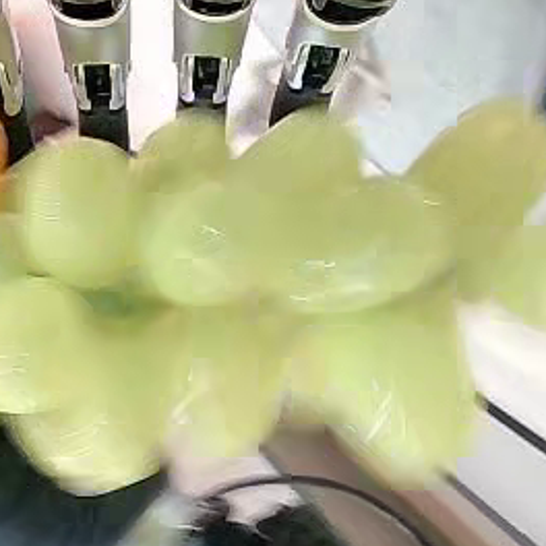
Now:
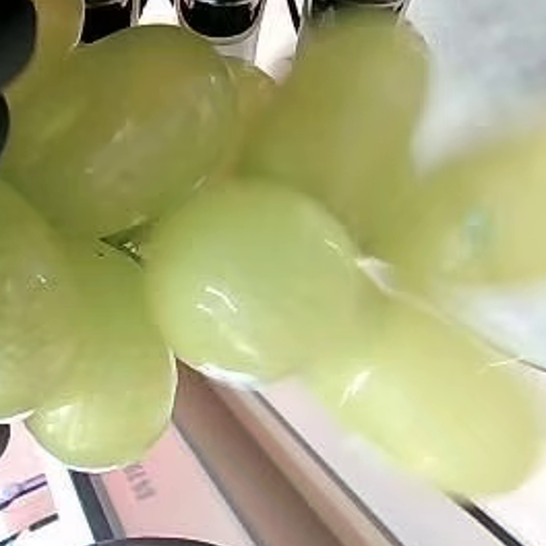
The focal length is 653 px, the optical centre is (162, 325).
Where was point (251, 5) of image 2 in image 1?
on the gripper
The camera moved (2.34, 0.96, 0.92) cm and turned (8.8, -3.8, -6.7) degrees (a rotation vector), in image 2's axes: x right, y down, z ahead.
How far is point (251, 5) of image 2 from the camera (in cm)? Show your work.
In image 1: it moves with the camera, so can't triangulate
Depth by eye ≈ 10.9 cm
